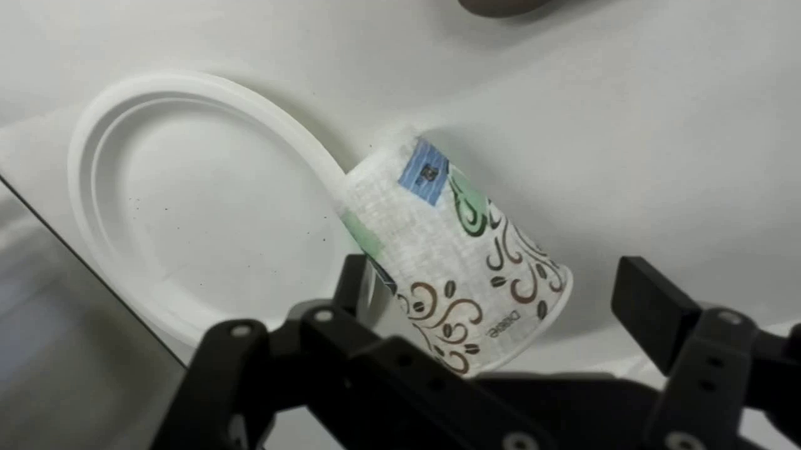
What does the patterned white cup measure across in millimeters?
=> 67 mm
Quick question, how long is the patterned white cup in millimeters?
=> 114 mm
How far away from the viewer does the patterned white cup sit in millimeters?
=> 208 mm
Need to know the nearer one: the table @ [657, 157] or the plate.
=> The table
